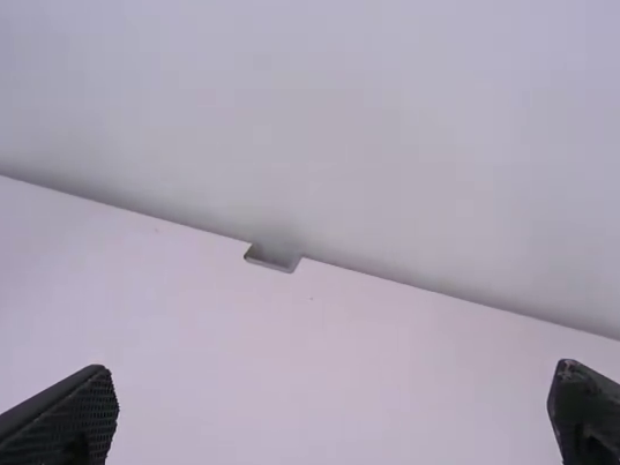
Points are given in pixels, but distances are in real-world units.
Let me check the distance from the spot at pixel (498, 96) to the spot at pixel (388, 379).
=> Roughly 0.273 meters in a straight line.
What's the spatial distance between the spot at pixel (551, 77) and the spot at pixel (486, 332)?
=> I'd say 0.255 meters.
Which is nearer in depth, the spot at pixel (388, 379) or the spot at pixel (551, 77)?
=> The spot at pixel (551, 77) is closer.
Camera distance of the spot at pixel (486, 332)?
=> The camera is 0.465 meters from the spot at pixel (486, 332).
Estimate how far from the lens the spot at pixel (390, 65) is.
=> About 0.399 meters from the camera.
